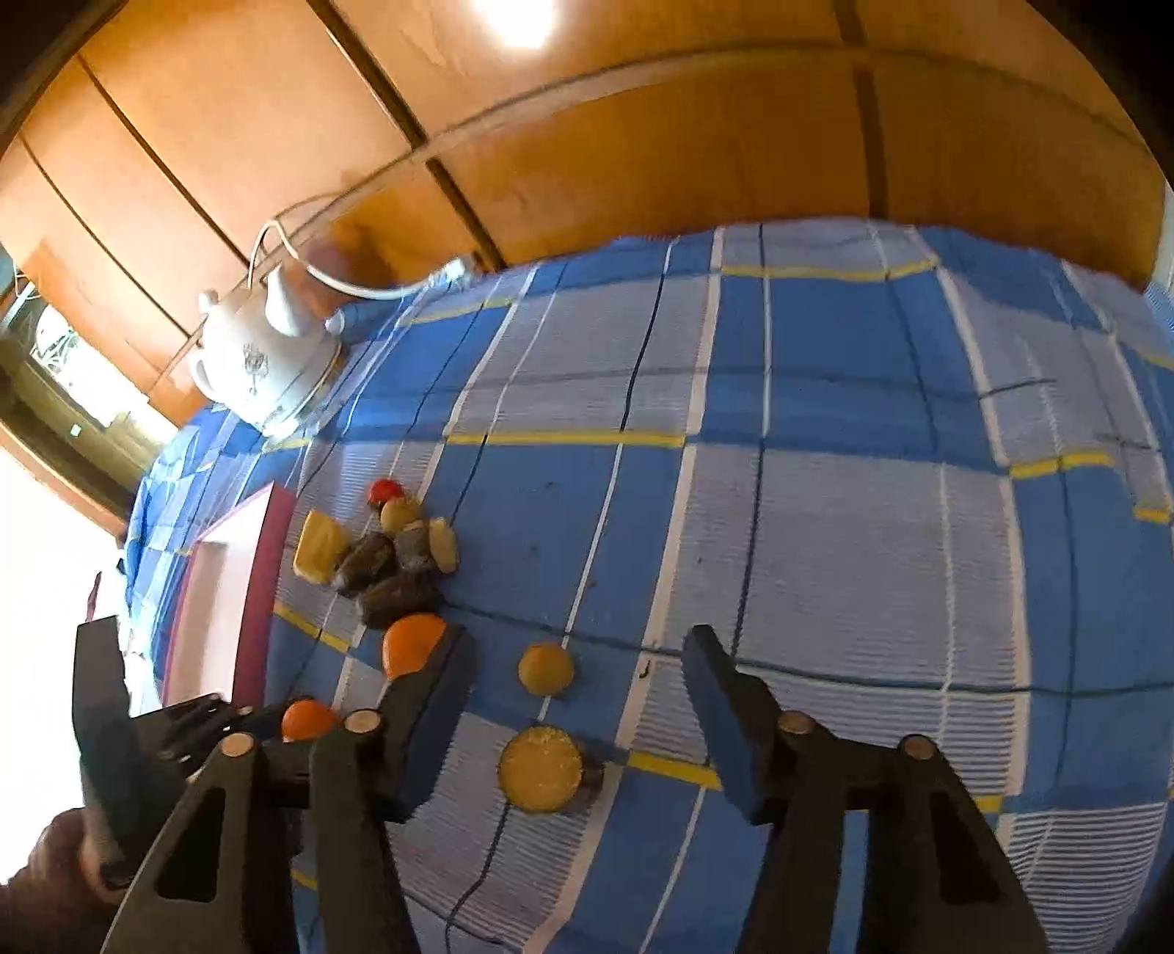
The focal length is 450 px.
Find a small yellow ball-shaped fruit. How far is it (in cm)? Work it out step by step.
Pixel: (548, 667)
Edge pixels: (518, 669), (574, 669)
Span in the image = 574 - 518 = 56 px
Real span ≈ 2.4 cm
Distance from the camera = focal length × real span / span in the image = 450 × 2.4 / 56 = 19.3 cm
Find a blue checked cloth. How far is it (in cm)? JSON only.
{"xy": [886, 455], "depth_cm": 17.8}
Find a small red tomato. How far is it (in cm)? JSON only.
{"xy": [381, 492], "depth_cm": 27.4}
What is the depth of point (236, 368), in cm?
35.8
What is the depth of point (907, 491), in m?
0.166
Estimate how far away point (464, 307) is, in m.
0.396
